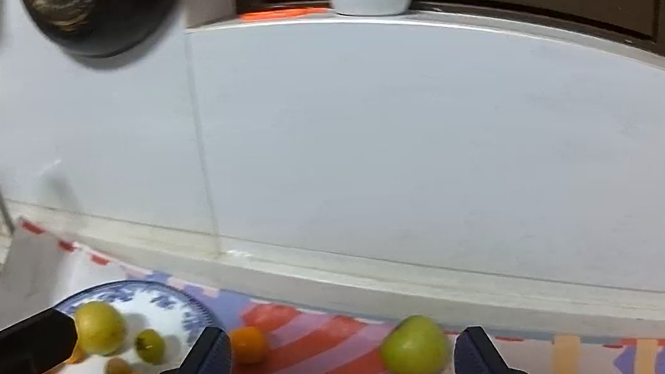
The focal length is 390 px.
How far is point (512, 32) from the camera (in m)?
0.205
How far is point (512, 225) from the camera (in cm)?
27.2
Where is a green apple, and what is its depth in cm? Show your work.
Pixel: (416, 348)
Edges: (394, 373), (440, 327)
Apparent span = √((440 − 394)² + (373 − 327)²) = 65 px
Real span ≈ 4.7 cm
Distance from the camera = focal length × real span / apparent span = 390 × 4.7 / 65 = 28.2 cm
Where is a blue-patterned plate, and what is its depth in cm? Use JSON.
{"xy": [155, 305], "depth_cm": 34.4}
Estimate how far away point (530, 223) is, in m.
0.268
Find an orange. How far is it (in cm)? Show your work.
Pixel: (250, 348)
Edges: (245, 325), (253, 363)
Apparent span = √((253 − 245)² + (363 − 325)²) = 39 px
Real span ≈ 3.0 cm
Distance from the camera = focal length × real span / apparent span = 390 × 3.0 / 39 = 30.0 cm
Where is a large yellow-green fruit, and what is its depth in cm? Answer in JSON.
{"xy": [99, 322], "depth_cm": 27.7}
